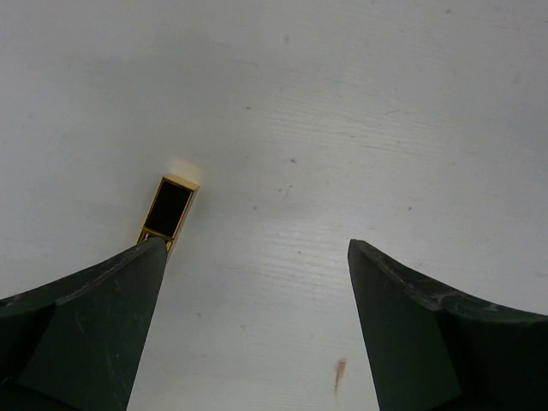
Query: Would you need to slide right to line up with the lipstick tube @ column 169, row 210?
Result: nope
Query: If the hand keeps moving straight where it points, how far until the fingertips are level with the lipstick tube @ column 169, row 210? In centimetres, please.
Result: 5.9 cm
